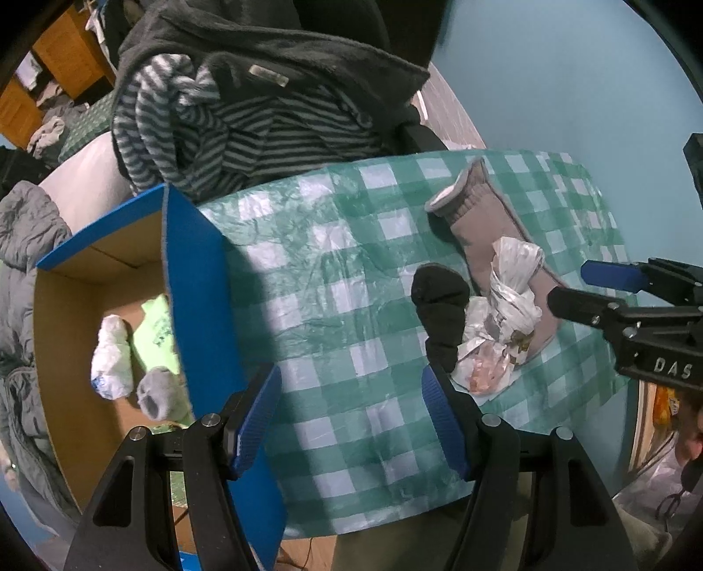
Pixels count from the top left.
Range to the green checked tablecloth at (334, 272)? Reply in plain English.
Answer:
In this image, the depth of the green checked tablecloth at (334, 272) is roughly 10.1 inches.
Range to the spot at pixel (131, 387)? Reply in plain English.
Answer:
In this image, the depth of the spot at pixel (131, 387) is roughly 8.2 inches.
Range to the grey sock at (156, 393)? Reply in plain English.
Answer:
In this image, the depth of the grey sock at (156, 393) is roughly 7.3 inches.
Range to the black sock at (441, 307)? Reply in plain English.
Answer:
In this image, the depth of the black sock at (441, 307) is roughly 8.7 inches.
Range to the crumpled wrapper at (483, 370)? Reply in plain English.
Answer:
In this image, the depth of the crumpled wrapper at (483, 370) is roughly 8.4 inches.
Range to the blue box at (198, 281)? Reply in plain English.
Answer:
In this image, the depth of the blue box at (198, 281) is roughly 7.1 inches.
